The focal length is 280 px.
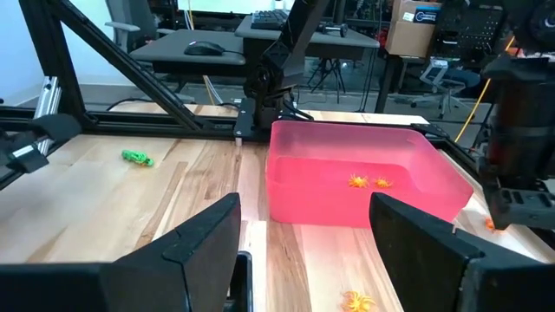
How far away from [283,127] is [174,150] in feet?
0.652

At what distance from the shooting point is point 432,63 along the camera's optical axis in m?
2.011

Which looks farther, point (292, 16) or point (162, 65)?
point (162, 65)

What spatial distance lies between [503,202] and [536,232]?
137 mm

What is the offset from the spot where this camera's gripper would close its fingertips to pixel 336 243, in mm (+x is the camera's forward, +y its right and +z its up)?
(229, 53, -88)

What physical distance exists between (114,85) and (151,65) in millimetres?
2801

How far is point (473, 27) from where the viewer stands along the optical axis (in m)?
1.818

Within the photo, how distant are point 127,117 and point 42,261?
0.341 metres

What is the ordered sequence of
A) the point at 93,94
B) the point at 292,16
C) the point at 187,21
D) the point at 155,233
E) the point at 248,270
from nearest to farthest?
the point at 248,270
the point at 155,233
the point at 292,16
the point at 187,21
the point at 93,94

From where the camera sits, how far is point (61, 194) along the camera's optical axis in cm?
37.8

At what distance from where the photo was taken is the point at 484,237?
0.365m

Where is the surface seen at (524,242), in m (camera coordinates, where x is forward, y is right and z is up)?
(0.362, 0.313, -0.112)

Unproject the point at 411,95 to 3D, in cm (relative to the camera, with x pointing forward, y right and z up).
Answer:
(342.1, 156.8, 73.4)

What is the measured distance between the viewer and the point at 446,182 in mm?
385

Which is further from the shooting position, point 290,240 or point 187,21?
point 187,21

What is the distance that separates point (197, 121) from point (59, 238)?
291mm

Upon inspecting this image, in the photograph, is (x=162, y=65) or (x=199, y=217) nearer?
(x=199, y=217)

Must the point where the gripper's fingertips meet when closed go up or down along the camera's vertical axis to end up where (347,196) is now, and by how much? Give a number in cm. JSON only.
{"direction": "down", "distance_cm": 3.0}

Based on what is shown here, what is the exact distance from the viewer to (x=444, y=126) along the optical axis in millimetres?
2900

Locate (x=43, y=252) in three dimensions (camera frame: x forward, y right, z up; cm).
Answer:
(29.8, -25.6, -10.4)

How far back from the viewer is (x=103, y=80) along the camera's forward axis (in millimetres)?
3102

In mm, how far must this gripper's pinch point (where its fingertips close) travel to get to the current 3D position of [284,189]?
229

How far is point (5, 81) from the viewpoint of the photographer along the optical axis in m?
2.368

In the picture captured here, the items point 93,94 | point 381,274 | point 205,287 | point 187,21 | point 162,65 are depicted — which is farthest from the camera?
point 93,94

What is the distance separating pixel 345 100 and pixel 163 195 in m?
3.106

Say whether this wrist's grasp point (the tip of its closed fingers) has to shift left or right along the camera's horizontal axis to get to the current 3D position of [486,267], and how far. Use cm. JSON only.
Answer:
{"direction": "right", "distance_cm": 2.9}

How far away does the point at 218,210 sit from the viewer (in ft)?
0.286
